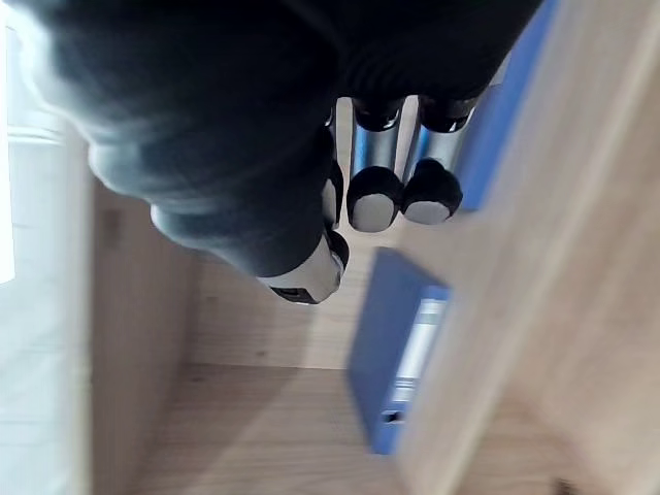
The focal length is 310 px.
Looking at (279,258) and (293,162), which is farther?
(279,258)

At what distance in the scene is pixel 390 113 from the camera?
4.50 inches

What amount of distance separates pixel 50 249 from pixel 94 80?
0.232 m

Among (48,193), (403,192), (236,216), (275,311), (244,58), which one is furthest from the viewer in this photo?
(275,311)

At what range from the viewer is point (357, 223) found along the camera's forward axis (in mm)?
122

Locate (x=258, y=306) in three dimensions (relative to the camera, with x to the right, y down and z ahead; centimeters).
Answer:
(-12.2, 9.0, 60.0)

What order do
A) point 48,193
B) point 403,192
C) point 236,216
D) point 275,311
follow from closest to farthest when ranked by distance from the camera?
point 236,216 → point 403,192 → point 48,193 → point 275,311

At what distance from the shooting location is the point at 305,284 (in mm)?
99

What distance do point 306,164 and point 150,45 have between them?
0.105 ft

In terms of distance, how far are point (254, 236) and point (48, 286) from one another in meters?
0.231

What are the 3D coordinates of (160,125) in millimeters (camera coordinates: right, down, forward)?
(-23, -20, 45)

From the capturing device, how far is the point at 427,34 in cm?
5.8

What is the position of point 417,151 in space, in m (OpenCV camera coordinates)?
(0.039, -0.044, 0.125)

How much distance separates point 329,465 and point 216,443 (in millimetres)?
157

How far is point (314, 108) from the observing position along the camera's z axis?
55mm

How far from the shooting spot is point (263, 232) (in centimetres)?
6.9

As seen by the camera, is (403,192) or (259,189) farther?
(403,192)

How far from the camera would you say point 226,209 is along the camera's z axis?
2.41 inches

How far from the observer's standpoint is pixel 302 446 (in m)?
0.444

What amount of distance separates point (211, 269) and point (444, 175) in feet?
1.682

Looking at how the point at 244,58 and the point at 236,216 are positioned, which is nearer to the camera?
the point at 244,58

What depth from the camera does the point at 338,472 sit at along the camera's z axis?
41.8cm

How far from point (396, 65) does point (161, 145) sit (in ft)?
0.163
